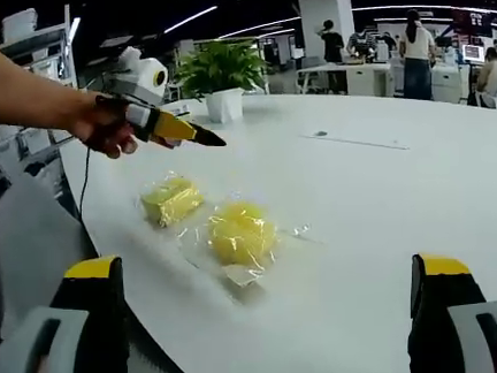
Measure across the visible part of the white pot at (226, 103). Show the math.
Actual size ~ 14.0 cm
Edges: (208, 109), (242, 103)
Size in pixels = sqrt((242 - 208)**2 + (109 - 103)**2) = 35 px
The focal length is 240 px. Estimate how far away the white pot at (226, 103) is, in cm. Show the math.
Distance from the camera = focal length * actual size / size in pixels = 240 * 14.0 / 35 = 96.0 cm
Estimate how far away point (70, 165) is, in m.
0.766
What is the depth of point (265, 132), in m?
0.783
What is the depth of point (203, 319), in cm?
19.7
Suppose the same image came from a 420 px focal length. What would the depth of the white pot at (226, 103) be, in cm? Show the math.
Distance from the camera = focal length * actual size / size in pixels = 420 * 14.0 / 35 = 168.0 cm
